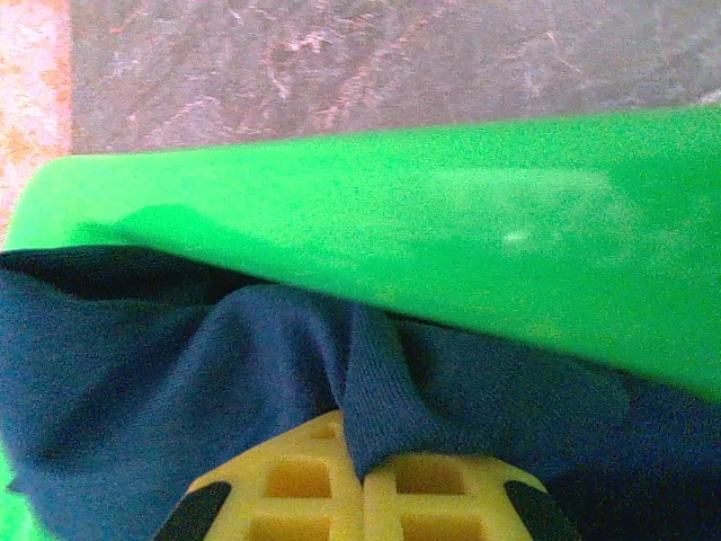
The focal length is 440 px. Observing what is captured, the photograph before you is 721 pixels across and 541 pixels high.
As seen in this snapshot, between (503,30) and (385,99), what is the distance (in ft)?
0.15

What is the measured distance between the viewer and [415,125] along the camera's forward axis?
15.0 centimetres

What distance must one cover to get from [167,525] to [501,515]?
42mm

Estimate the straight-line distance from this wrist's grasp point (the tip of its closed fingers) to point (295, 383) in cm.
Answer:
1.8

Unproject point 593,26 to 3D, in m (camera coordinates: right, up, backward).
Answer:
(0.060, 0.063, -0.114)

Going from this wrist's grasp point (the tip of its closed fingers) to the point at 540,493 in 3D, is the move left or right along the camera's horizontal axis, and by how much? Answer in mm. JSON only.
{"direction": "right", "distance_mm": 24}

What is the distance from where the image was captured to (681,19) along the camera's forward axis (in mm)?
102

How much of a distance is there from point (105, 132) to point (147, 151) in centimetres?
7.1

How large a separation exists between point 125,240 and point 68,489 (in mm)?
58

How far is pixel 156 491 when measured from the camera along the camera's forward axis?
9.5 cm

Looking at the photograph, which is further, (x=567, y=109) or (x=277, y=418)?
(x=567, y=109)

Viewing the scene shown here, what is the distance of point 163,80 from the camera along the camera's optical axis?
261 millimetres

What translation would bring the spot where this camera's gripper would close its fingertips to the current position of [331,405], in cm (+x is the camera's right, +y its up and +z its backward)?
(-0.8, 0.6, -0.1)

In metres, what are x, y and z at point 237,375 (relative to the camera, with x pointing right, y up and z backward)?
(-0.029, -0.025, -0.101)

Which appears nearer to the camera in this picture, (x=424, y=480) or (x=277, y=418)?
(x=424, y=480)

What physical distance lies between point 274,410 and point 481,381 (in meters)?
0.05

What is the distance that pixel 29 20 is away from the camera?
410mm

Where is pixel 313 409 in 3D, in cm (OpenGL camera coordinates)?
(-1.1, -3.0, -9.4)

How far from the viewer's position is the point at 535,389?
86mm

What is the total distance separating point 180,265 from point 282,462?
0.229 ft

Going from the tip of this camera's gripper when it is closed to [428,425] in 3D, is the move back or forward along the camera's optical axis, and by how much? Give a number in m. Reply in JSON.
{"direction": "back", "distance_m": 0.022}

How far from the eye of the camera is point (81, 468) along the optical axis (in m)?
0.10

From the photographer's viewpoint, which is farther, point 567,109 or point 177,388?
point 567,109

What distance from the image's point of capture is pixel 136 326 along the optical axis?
0.10 meters

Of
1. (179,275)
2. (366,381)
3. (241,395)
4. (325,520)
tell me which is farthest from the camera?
(179,275)

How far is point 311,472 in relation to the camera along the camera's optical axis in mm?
71

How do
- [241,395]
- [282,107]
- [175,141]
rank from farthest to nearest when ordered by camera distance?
[175,141] > [282,107] > [241,395]
